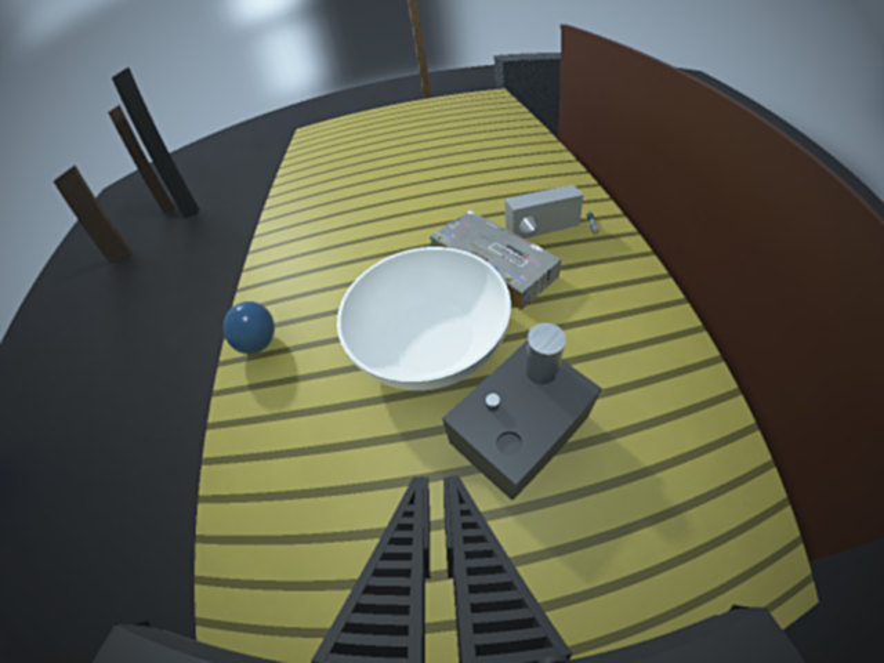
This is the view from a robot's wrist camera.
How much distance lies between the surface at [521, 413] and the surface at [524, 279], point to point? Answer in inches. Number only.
7.2
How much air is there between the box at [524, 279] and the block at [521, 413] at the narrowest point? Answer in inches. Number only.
3.2
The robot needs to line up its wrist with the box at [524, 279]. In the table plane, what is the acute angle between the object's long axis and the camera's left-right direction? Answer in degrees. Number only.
48
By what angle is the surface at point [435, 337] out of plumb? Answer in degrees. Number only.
90
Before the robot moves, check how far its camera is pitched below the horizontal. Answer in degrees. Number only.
52
